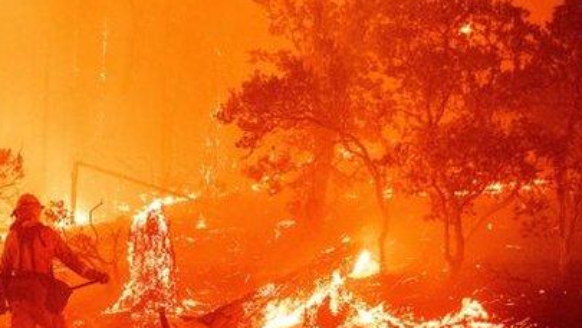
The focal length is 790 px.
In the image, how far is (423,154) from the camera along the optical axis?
15847mm

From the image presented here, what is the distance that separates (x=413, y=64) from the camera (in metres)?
16.0

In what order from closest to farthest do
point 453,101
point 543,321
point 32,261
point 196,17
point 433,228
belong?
point 32,261 → point 543,321 → point 453,101 → point 433,228 → point 196,17

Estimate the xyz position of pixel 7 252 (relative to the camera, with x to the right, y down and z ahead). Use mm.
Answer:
(-3191, 1009, 8577)

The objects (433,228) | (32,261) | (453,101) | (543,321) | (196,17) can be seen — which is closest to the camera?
(32,261)

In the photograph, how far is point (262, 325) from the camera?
484 inches

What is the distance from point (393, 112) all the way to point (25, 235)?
979cm

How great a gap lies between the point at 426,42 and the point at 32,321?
10.3 meters

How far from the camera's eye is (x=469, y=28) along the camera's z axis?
15.7 m

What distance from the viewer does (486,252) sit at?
1860 centimetres

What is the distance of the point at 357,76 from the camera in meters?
17.4

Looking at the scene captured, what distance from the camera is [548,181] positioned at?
1612 cm

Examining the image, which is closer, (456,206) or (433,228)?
(456,206)

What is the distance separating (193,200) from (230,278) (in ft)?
22.7

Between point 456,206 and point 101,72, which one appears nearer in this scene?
point 456,206

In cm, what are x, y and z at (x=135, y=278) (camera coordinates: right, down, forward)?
(-329, 242, 1652)

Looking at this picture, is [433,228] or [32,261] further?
[433,228]

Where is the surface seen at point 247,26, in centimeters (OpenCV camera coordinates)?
(-375, -1151, 6675)

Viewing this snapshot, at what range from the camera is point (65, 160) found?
6097cm

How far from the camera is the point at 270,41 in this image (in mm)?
65745

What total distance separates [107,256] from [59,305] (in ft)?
38.8

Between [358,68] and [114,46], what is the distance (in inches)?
2158

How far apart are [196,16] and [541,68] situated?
51.6 m
